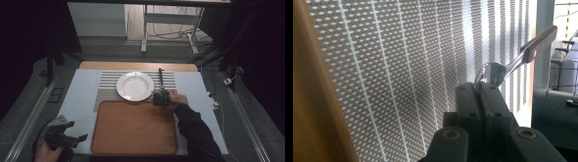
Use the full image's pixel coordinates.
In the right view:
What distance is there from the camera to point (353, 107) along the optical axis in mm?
83

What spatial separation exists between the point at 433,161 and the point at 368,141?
0.04 m

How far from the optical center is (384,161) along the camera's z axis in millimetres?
99

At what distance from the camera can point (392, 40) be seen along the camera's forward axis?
9.2cm

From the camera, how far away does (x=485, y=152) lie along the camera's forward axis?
0.08 meters

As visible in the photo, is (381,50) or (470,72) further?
(470,72)

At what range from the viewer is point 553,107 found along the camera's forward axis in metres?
2.39

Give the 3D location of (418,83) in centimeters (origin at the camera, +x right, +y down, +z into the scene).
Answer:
(-0.8, 0.2, 10.8)

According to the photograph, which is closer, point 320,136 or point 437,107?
point 320,136

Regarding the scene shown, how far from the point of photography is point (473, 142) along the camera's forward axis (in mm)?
79

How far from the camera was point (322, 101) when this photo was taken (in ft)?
0.21

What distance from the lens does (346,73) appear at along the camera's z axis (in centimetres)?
7.9

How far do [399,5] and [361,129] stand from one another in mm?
53

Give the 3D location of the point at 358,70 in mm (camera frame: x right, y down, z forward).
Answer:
(-28, -4, 82)

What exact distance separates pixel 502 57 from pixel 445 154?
0.474 ft

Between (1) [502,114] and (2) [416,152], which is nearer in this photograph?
(1) [502,114]

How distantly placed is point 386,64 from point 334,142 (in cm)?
3.6
